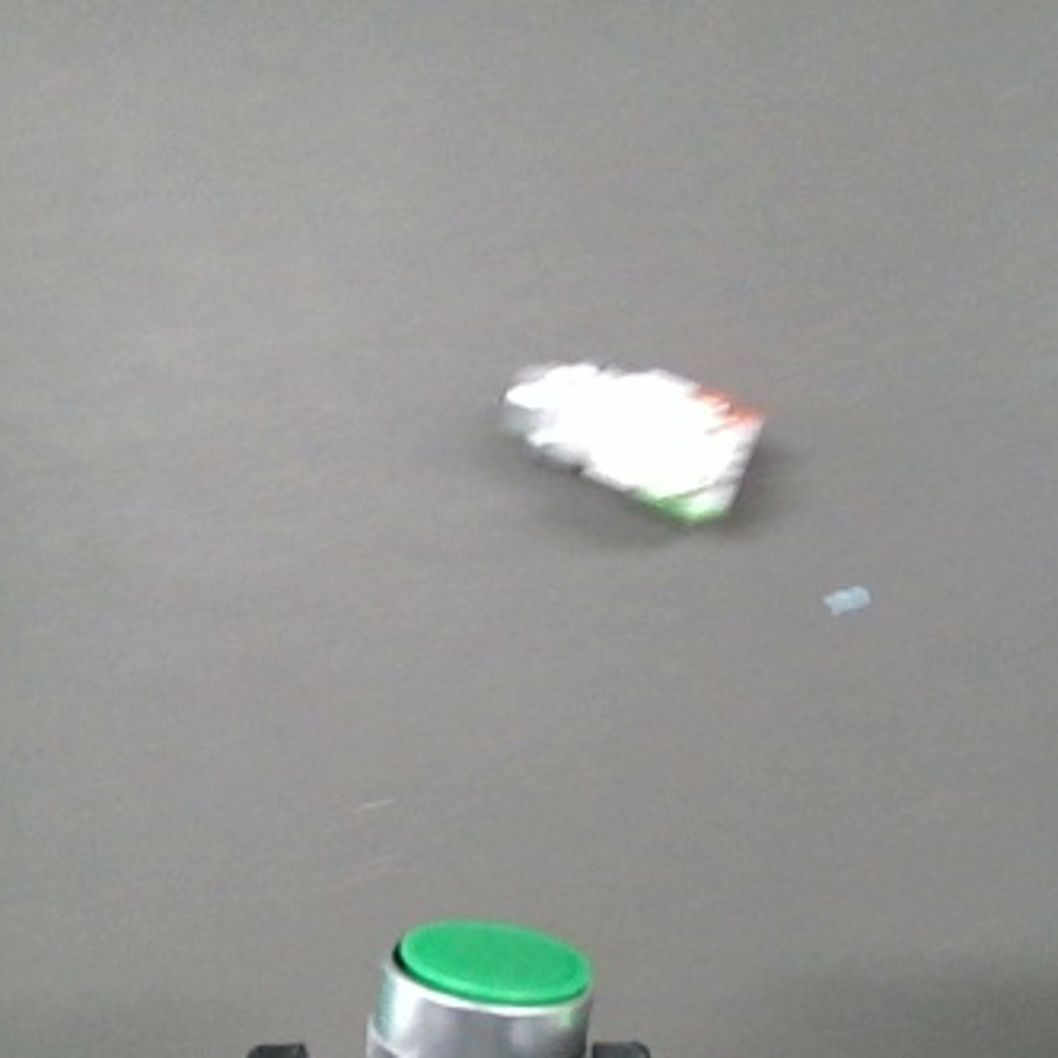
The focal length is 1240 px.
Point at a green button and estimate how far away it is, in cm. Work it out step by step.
Position in the image: (479, 960)
Opposite edges: (403, 963), (587, 963)
Span in pixels = 587 - 403 = 184 px
Physical span ≈ 2.4 cm
Distance from the camera = focal length × physical span / span in pixels = 1240 × 2.4 / 184 = 16.2 cm
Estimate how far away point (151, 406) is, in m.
0.388
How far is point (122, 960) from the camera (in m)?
0.401
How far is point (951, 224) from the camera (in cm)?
35.5
